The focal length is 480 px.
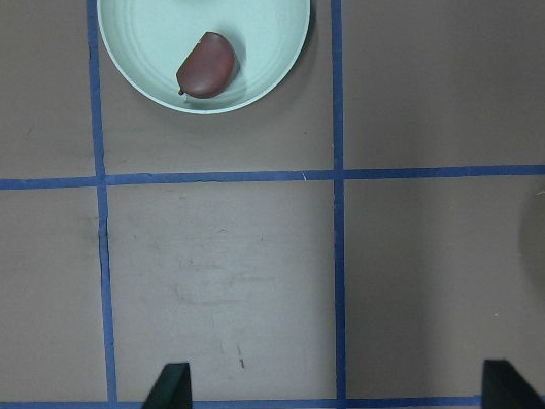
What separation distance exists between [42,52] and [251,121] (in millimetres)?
220

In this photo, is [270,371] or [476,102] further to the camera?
[270,371]

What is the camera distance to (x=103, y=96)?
48.6 cm

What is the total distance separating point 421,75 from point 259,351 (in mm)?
325

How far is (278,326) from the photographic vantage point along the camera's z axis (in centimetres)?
49.4

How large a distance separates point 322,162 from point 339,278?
0.394ft

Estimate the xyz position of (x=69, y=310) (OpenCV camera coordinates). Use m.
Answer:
(-0.211, 0.110, 0.509)

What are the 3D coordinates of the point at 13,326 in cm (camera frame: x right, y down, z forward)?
(-27.1, 12.7, 51.5)

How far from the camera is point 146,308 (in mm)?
503

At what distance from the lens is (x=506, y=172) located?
463 millimetres

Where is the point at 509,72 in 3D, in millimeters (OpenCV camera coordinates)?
(233, -130, 454)

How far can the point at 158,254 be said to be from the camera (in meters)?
0.497

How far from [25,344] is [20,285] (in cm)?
6.3

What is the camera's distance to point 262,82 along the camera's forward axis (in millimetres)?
463

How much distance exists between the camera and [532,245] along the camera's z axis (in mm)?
468

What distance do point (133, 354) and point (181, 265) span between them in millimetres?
109

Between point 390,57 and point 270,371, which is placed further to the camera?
point 270,371

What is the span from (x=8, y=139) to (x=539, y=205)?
540 mm

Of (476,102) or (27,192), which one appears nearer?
(476,102)

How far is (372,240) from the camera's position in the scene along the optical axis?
1.572 ft

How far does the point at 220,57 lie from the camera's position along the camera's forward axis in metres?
0.437
